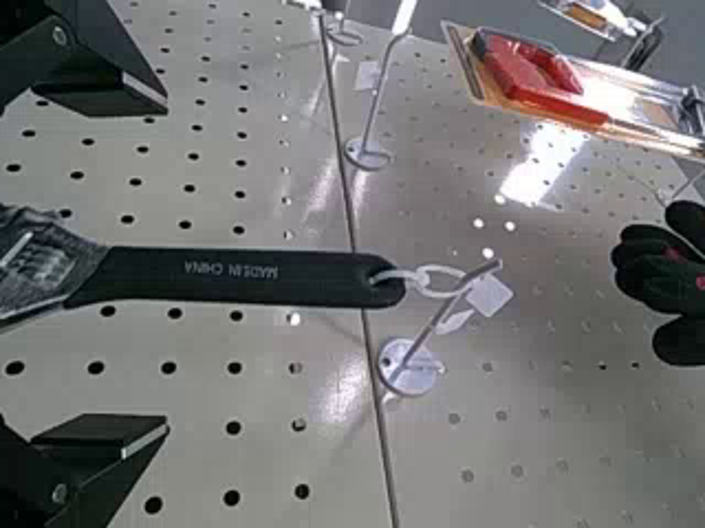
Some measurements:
Give the 3D distance separating the hook located at (410, 368) and point (675, 130). Give it in centimetres.
They're about 27.3 cm apart.
Depth comparison between the hook located at (410, 368) and point (76, 267): which is farther?
The hook located at (410, 368) is the more distant one.
How far from the camera would you say point (276, 487) is? Give it in centimetres.
It's about 20.3 cm away.
Give the depth of point (487, 333) relative to the camera. Give it in centimetres.
Somewhere near 28.7 cm.
Tell me: point (584, 161) or point (172, 126), which is nearer the camera?
Closer: point (172, 126)
Please tell me the depth of point (223, 170) as seen from the camera. Give it in centimetres.
Roughly 30.9 cm from the viewpoint.
